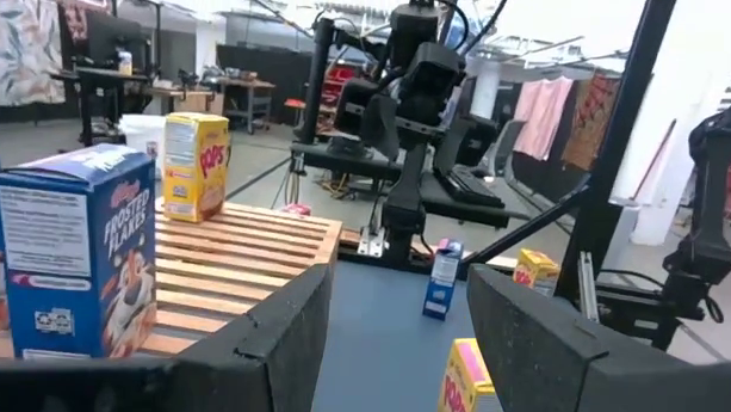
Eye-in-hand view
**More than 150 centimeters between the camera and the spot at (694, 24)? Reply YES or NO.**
YES

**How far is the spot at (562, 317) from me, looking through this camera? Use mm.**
Its depth is about 73 millimeters.

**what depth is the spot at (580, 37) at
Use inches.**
The camera is 188.8 inches from the spot at (580, 37).

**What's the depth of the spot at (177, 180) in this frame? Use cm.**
Its depth is about 44.2 centimeters.

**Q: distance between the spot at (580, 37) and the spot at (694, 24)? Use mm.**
Close to 1541 millimeters.

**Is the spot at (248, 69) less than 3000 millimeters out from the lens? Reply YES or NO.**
NO

